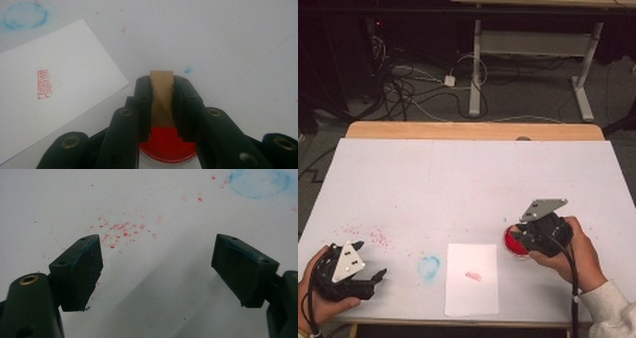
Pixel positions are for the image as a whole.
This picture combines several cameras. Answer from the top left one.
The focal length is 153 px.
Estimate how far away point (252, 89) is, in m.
0.182
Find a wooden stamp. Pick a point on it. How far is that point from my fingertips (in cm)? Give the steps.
Where the fingertips would meet: pixel (160, 93), depth ≈ 11.2 cm
Wooden stamp: pixel (162, 95), depth ≈ 10.1 cm
Ahead = object depth - fingertip depth = 10.1 - 11.2 = -1.1 cm
Right of the fingertips ≈ 0.0 cm
Down from the fingertips ≈ 0.1 cm
Straight-line distance = √(ahead² + right² + down²) = √((-1.1)² + 0.0² + 0.1²) = 1.1 cm
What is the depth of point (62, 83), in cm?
15.9
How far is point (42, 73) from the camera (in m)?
0.161
